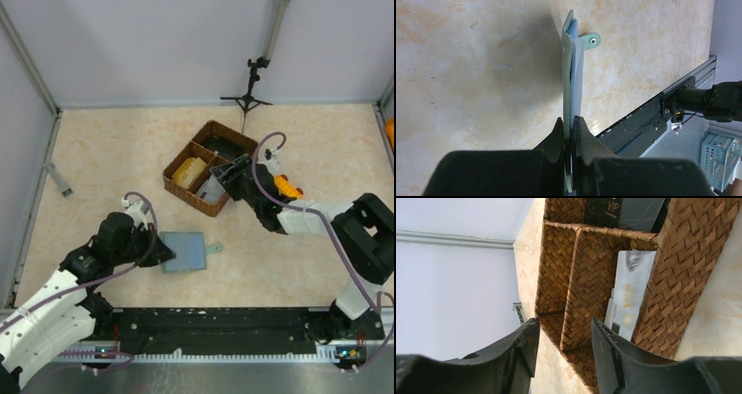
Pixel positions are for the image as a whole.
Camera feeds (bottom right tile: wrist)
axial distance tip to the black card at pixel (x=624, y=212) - 128 mm
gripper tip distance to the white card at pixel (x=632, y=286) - 91 mm
